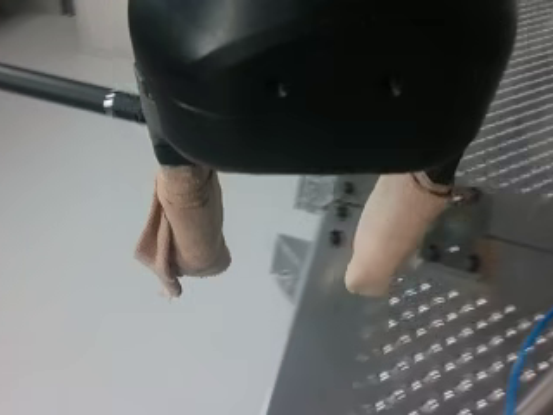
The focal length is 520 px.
### how far apart the point at <40, 332> and the point at <541, 116>
(Unit: centimetres)
97 centimetres

### Which one is farther, camera-wise: the point at <514, 199> or the point at <40, 332>?
the point at <40, 332>

### how much behind the point at <541, 116> is the point at <35, 118>
(Unit: centimetres)
104 centimetres

